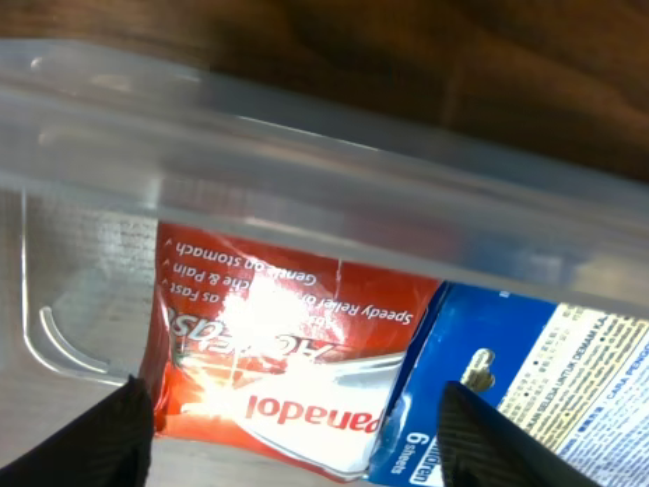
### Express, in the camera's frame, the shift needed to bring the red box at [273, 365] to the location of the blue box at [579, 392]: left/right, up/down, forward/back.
right 3.6 in; down 0.6 in; forward 1.0 in

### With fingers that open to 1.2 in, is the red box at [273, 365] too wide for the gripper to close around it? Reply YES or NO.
YES

